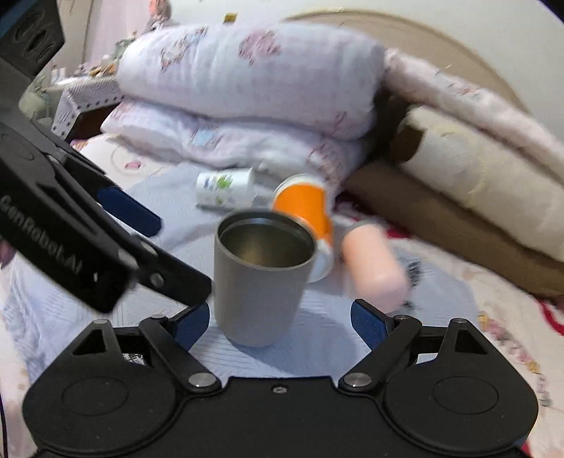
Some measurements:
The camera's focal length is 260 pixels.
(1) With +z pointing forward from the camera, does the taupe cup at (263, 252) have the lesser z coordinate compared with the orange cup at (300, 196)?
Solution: yes
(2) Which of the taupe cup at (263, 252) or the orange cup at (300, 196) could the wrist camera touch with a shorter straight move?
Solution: the taupe cup
